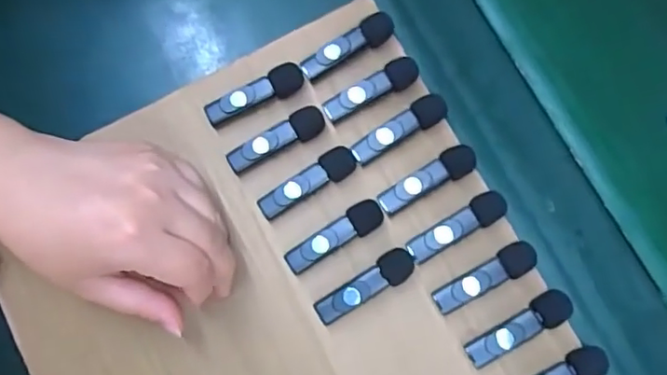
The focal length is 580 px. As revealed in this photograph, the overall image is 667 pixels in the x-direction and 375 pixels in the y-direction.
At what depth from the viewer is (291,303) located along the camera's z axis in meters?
0.352

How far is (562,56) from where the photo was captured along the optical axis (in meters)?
0.394

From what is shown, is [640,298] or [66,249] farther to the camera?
[640,298]

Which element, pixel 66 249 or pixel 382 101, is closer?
pixel 66 249

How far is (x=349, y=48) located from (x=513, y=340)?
0.204 m

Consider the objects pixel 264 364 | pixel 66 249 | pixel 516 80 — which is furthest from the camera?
pixel 516 80

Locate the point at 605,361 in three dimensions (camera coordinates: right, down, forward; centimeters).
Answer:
(15.6, 9.9, 32.9)

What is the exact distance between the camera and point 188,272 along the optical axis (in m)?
0.289

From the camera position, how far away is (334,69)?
37.4 centimetres

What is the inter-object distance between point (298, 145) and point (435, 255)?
0.361 feet

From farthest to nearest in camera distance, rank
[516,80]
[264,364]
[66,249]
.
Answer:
[516,80], [264,364], [66,249]

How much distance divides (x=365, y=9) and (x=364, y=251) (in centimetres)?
15.9

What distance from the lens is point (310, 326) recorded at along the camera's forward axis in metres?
0.349

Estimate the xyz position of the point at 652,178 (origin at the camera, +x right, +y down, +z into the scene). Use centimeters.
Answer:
(20.8, -0.6, 37.5)

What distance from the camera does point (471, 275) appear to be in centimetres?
33.4

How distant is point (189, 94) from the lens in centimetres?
37.9

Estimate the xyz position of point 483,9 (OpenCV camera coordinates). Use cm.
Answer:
(10.4, -12.4, 40.2)

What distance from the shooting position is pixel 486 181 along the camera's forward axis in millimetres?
359

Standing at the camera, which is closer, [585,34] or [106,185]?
[106,185]

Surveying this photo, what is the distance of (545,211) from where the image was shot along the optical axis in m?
0.360

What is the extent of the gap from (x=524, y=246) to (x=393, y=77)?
0.130 metres

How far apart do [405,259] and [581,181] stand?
13.1 centimetres

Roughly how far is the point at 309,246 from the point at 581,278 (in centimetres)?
16.6
